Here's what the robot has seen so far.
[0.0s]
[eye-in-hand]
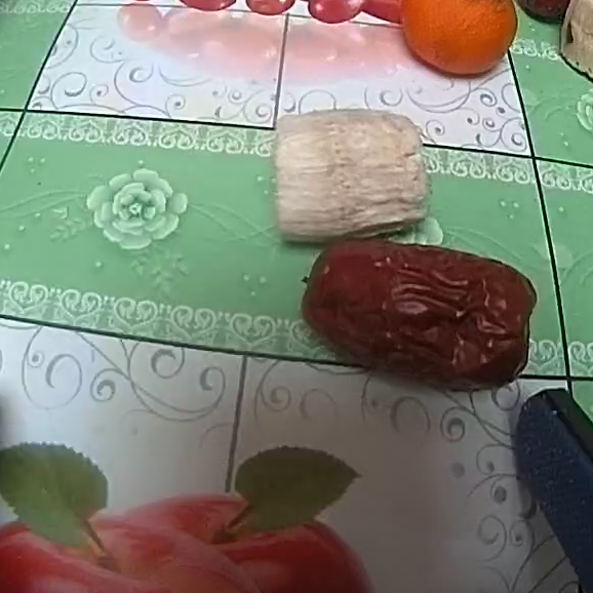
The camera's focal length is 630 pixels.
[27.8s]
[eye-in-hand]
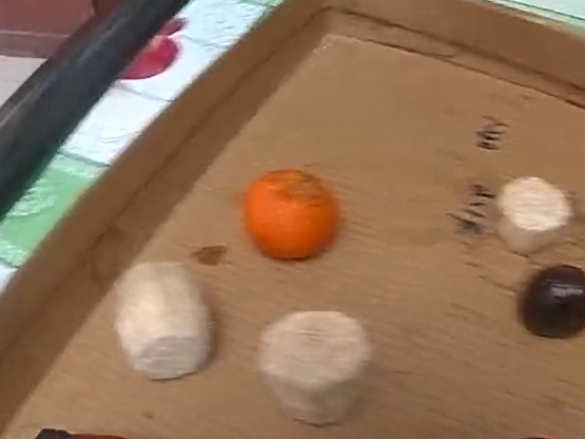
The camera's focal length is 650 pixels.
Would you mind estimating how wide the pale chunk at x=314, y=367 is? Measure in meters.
0.030 m
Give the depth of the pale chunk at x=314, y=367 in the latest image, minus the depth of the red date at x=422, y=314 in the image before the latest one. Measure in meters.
0.073 m
